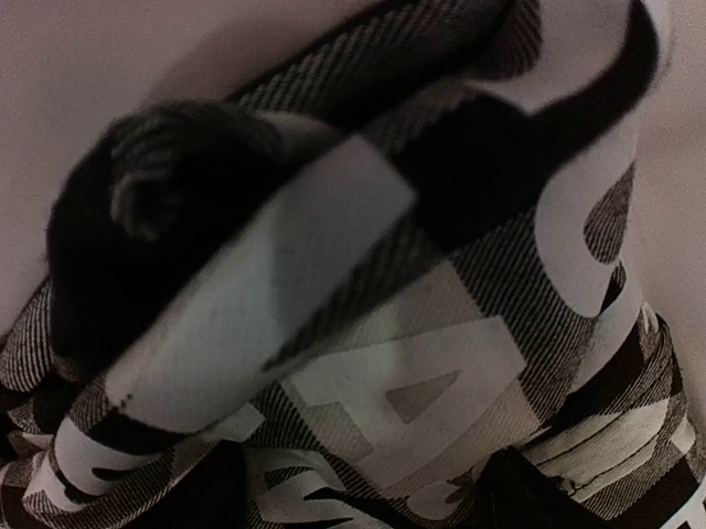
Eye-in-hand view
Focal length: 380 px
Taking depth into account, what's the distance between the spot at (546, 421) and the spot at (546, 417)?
0.2cm
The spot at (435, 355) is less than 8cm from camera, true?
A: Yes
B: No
A
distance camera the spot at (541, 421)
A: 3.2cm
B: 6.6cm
B
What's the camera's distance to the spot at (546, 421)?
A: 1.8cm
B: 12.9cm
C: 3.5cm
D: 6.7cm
D
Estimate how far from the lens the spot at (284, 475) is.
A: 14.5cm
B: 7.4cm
B
